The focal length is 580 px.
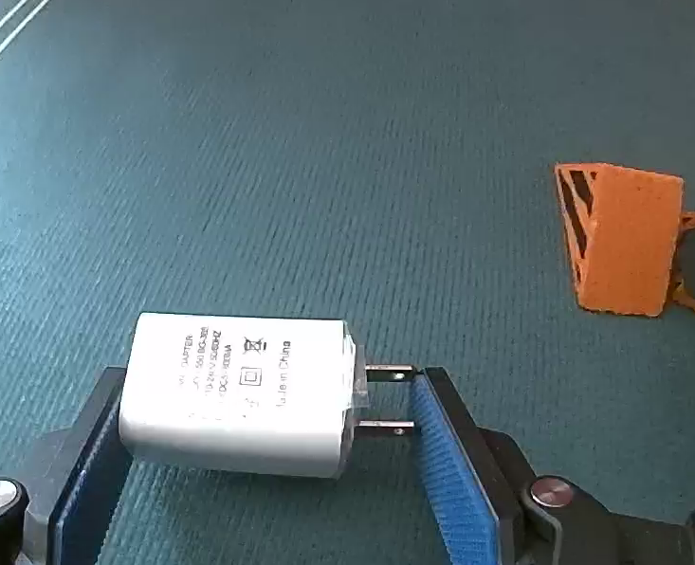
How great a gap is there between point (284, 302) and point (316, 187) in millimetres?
43

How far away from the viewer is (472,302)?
0.513ft

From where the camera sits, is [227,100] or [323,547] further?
[227,100]

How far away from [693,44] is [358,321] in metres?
0.259

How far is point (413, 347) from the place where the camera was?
147mm

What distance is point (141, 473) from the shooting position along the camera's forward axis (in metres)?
0.121

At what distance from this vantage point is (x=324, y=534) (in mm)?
118

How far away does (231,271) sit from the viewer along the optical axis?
0.156 meters

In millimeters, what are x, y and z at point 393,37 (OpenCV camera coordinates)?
(21, -102, 231)

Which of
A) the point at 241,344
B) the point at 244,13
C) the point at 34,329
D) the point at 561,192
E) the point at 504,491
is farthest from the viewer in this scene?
the point at 244,13

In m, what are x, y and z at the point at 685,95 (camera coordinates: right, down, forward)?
(0.160, -0.082, 0.230)

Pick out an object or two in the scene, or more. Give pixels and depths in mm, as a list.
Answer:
- table (276, 130): 191 mm

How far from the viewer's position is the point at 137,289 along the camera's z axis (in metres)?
0.150

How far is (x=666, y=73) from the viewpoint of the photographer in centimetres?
23.9

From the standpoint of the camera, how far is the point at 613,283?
0.506ft

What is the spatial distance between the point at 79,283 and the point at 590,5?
0.927ft

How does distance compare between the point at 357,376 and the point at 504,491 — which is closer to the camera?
the point at 504,491

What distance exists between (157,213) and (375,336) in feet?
0.241
